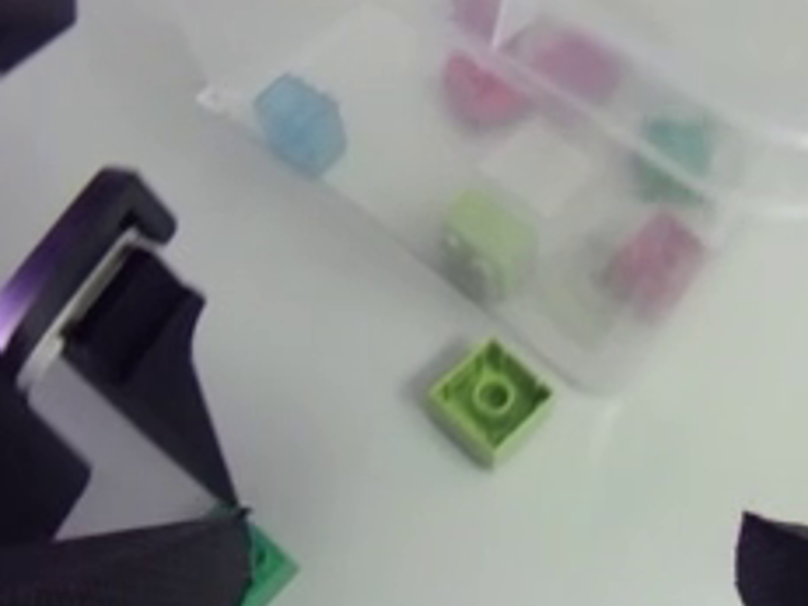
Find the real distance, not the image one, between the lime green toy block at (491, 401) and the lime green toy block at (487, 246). It's about 54 mm.
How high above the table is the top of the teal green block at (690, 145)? It reaches 172 mm.
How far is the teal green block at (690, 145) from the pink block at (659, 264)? I get 71 mm.
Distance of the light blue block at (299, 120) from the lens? Estimated at 293 mm.
